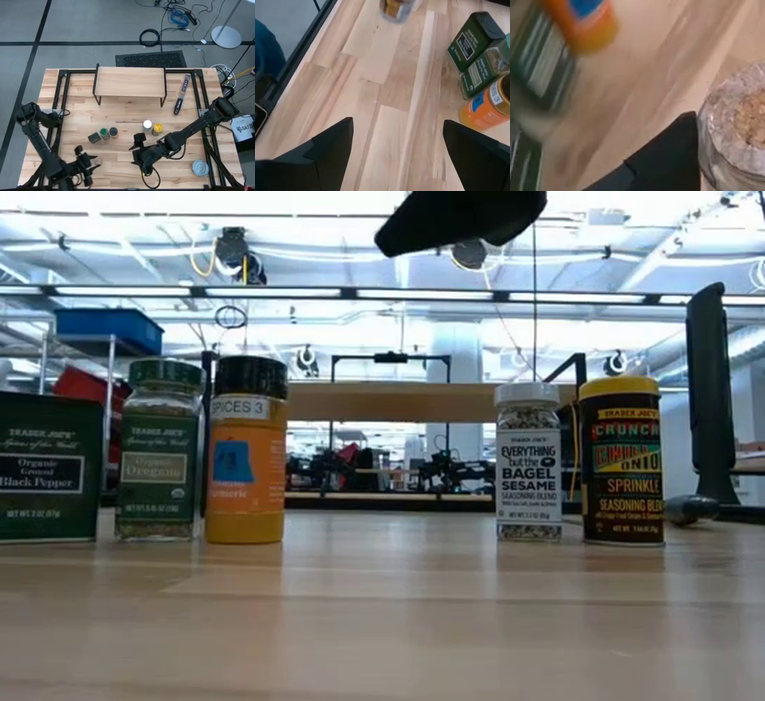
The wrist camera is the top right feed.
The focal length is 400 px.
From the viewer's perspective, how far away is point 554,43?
0.240 metres

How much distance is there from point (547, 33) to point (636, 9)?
0.273 feet

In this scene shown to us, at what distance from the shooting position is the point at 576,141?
0.258m

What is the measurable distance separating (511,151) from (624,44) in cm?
10.0

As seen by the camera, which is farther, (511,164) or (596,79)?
(596,79)

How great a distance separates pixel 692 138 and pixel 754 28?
200mm

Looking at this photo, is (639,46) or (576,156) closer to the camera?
(576,156)

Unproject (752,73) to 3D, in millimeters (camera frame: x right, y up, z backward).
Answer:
(28, 5, -94)

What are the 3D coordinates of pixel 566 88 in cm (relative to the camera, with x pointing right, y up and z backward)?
(-4.2, 0.5, -26.5)

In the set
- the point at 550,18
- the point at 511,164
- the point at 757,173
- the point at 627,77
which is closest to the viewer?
the point at 757,173

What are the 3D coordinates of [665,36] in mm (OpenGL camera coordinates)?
(20, 41, -278)

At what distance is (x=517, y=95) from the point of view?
0.225 meters

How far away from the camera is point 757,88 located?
0.092m

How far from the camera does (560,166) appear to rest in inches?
9.95

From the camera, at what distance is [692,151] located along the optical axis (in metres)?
0.087

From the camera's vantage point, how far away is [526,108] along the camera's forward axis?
0.238m

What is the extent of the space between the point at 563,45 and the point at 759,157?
186 mm

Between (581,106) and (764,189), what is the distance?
0.639 feet

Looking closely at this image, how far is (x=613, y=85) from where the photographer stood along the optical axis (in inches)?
10.60

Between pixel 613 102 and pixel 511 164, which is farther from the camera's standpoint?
pixel 613 102

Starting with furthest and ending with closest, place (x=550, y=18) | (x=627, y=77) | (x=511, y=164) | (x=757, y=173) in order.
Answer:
(x=627, y=77) > (x=550, y=18) > (x=511, y=164) > (x=757, y=173)

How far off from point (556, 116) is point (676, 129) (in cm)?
18.3

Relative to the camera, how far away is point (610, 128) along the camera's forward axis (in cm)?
25.7
